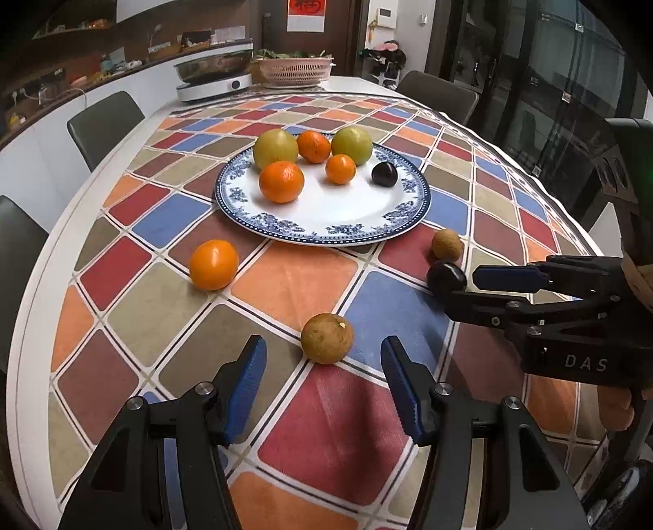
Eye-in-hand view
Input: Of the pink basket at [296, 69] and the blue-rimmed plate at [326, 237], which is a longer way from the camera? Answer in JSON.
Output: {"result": "pink basket"}
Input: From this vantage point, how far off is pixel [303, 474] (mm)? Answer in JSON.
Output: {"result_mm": 97}
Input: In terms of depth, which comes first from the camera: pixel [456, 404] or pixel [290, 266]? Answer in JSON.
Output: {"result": "pixel [456, 404]"}
